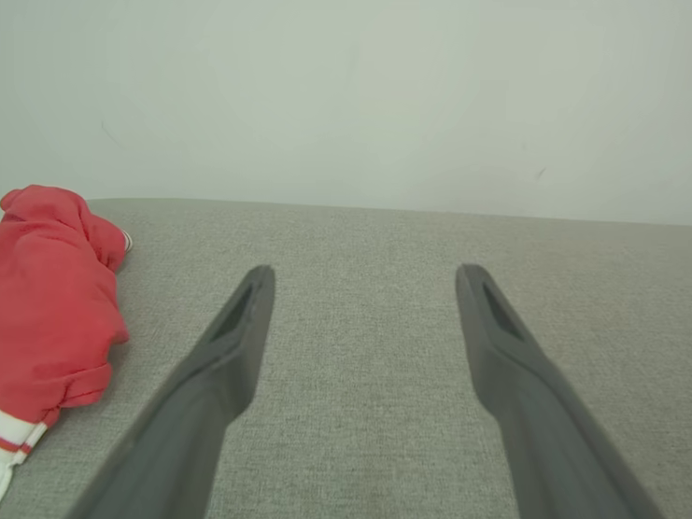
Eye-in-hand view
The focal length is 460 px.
What's the distance to the surface at (600, 381) from the camera position, in cm? -> 25.0 centimeters or so.
So how far away from us is the surface at (641, 15) in this picture, in cm? -> Roughly 52.8 centimeters.
Verify: the surface at (355, 338) has smaller depth from the camera than the surface at (557, 287). -> Yep
Please tell me the depth of the surface at (393, 390) as seen from the camera. (Unit: cm) -> I'd say 23.9 centimeters.
From where the camera sits, does the surface at (584, 203) lie nearer than the surface at (524, 17)? -> Nope
Please determine how far apart the surface at (641, 15) and the surface at (600, 381) are. (Unit: cm) -> It comes to 50.9 centimeters.
Checking: how far is the surface at (584, 203) from the surface at (393, 390), in cm? -> Best guess: 53.1 centimeters.
